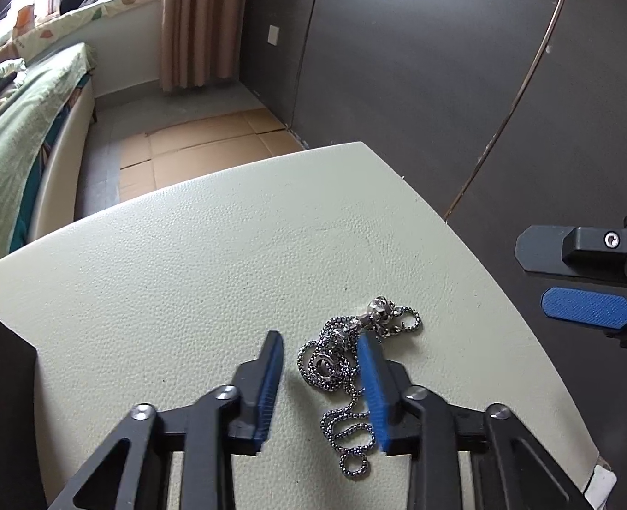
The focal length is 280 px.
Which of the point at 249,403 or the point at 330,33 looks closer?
the point at 249,403

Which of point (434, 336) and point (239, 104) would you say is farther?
point (239, 104)

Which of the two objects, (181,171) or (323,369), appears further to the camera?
(181,171)

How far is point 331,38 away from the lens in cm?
67.7

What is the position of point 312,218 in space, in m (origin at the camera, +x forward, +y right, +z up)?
(0.184, -0.001, 0.024)

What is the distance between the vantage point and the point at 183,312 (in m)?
0.133

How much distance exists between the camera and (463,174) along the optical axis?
1.678 ft

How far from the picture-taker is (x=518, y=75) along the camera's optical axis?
1.049 ft

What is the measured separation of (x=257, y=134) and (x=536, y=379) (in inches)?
44.28

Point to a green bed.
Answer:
[3, 147]

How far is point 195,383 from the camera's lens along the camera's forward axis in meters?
0.113

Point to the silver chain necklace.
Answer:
[345, 369]

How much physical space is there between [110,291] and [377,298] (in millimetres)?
151

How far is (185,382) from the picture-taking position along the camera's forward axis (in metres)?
0.112

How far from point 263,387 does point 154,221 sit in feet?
0.451

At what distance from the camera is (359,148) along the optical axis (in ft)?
0.802

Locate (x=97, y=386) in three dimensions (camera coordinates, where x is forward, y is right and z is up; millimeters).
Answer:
(98, -107, -63)

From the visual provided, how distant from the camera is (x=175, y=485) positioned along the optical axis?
0.267 ft

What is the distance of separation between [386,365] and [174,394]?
94 mm
